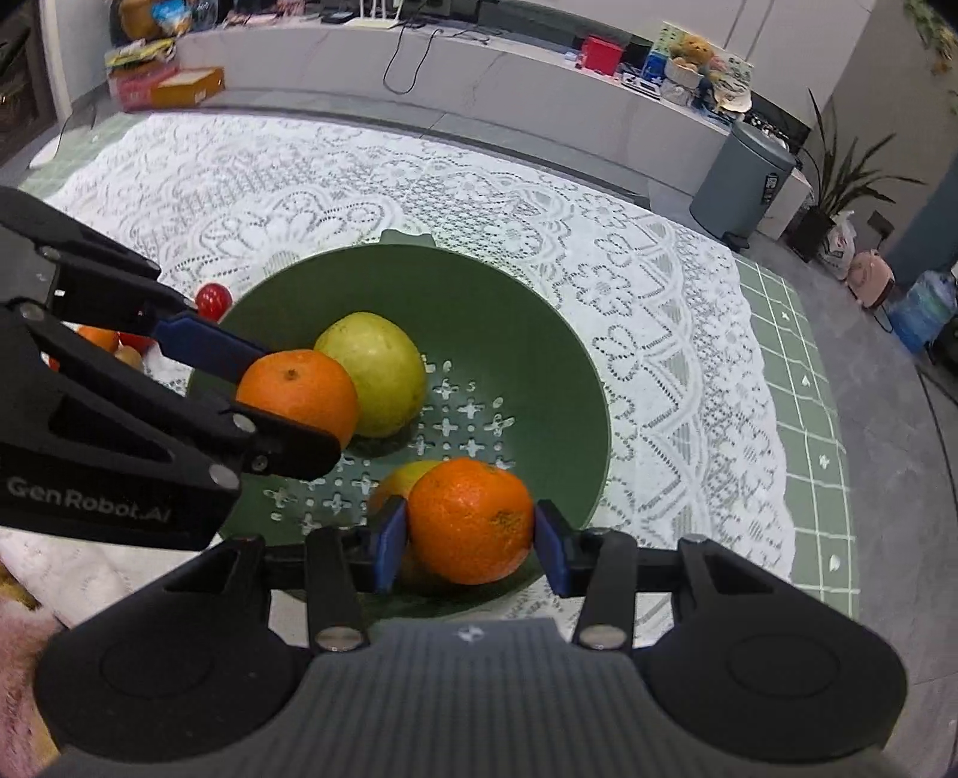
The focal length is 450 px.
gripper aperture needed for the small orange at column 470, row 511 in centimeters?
Approximately 3.9 cm.
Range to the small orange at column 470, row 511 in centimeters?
Approximately 13.0 cm.
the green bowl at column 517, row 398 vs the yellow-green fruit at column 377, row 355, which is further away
The green bowl.
